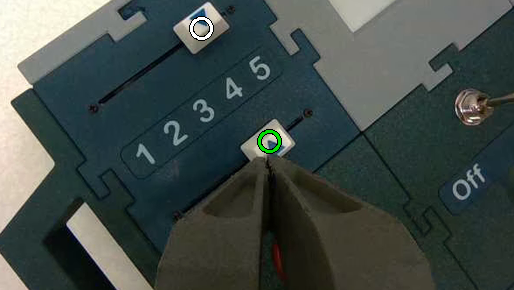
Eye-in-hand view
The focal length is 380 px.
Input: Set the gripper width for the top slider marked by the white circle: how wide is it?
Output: 2 cm
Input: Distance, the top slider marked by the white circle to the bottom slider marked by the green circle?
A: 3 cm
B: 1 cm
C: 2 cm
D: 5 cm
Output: D
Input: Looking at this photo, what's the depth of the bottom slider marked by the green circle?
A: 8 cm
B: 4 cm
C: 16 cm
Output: C
